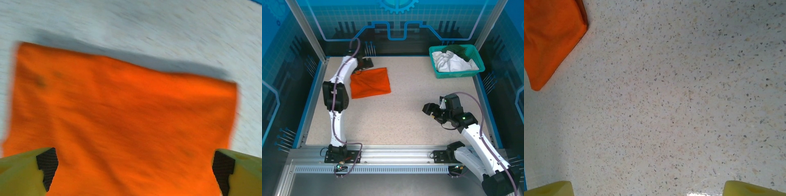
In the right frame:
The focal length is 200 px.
(1) does the orange t-shirt at x=547, y=33 fall within 8 in of gripper tips
(yes/no)
Solution: No
